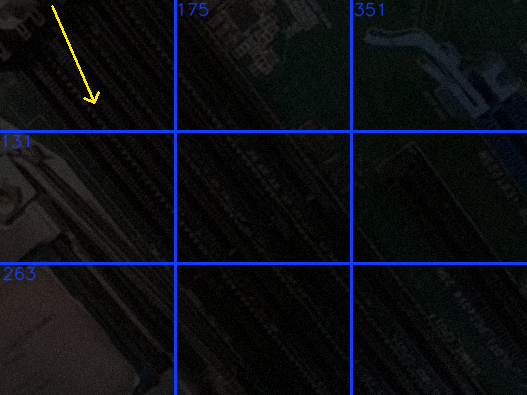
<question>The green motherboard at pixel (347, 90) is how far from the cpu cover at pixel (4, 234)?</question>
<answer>81 millimeters.</answer>
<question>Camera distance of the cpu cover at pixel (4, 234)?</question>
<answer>147 millimeters.</answer>
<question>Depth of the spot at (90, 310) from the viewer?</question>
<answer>151 millimeters.</answer>
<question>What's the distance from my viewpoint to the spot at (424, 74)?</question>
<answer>137 millimeters.</answer>
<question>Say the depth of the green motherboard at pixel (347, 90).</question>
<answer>140 millimeters.</answer>
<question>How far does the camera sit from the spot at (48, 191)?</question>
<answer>147 millimeters.</answer>
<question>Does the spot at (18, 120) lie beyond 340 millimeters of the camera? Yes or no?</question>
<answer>No.</answer>
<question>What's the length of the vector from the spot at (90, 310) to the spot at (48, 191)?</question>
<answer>28 millimeters.</answer>
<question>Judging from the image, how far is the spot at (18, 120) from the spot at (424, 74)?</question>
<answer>87 millimeters.</answer>
